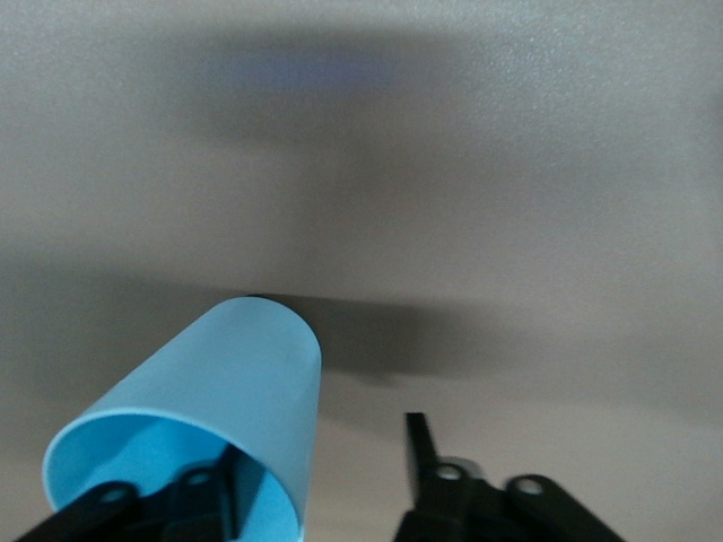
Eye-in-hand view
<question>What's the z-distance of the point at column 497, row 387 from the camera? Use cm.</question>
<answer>19.7 centimeters</answer>
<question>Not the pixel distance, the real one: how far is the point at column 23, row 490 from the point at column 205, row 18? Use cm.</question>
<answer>29.3 centimeters</answer>
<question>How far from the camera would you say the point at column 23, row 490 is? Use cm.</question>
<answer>26.5 centimeters</answer>
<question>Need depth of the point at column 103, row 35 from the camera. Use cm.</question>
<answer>15.2 centimeters</answer>
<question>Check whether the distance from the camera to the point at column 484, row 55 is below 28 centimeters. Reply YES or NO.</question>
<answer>YES</answer>
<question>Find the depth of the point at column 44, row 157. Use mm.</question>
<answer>173 millimeters</answer>
